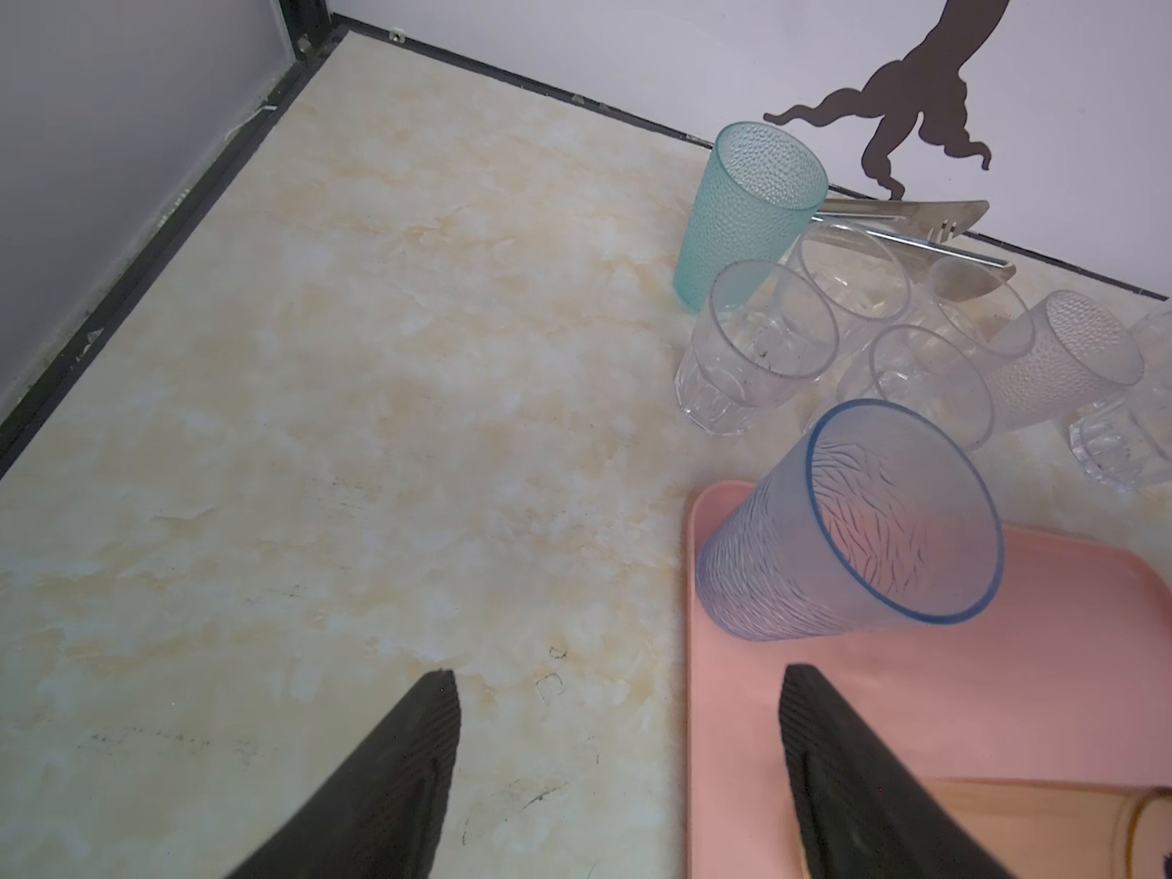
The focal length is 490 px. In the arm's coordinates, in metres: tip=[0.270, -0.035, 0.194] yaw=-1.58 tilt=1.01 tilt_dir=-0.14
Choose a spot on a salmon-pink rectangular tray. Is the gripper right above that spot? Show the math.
Salmon-pink rectangular tray: at (1064, 688)
Where the gripper would land: (537, 721)
Offset right in the image ≈ 0.343 m
Offset up in the image ≈ 0.014 m
Image right, in the arm's axes = (cos(yaw), sin(yaw)) = (cos(-1.58), sin(-1.58)) = (-0.009, -1.000)
Image up, in the arm's axes = (-sin(yaw), cos(yaw)) = (1.000, -0.009)
Move = offset right · image right + offset up · image up = 0.343 · (-0.009, -1.000) + 0.014 · (1.000, -0.009) = (0.011, -0.343) m
Target = tip + move = (0.270, -0.035) + (0.011, -0.343) = (0.281, -0.378) m
Length of the move = √(0.011² + (-0.343)²) = 0.343 m
Lined up (within 0.02 m)? 0.343 ≥ 0.02, so no
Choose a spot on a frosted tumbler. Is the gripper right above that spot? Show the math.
Frosted tumbler: at (835, 565)
Where the gripper would land: (537, 721)
Offset right in the image ≈ 0.090 m
Offset up in the image ≈ 0.041 m
Image right, in the arm's axes = (cos(yaw), sin(yaw)) = (cos(-1.58), sin(-1.58)) = (-0.009, -1.000)
Image up, in the arm's axes = (-sin(yaw), cos(yaw)) = (1.000, -0.009)
Move = offset right · image right + offset up · image up = 0.090 · (-0.009, -1.000) + 0.041 · (1.000, -0.009) = (0.040, -0.090) m
Target = tip + move = (0.270, -0.035) + (0.040, -0.090) = (0.310, -0.125) m
Length of the move = √(0.040² + (-0.090)²) = 0.098 m
Lined up (within 0.02 m)? 0.098 ≥ 0.02, so no
